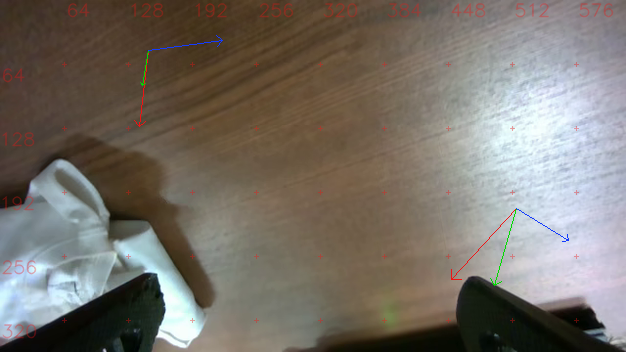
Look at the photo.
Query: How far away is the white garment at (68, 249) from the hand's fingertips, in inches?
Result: My estimate: 10.2in.
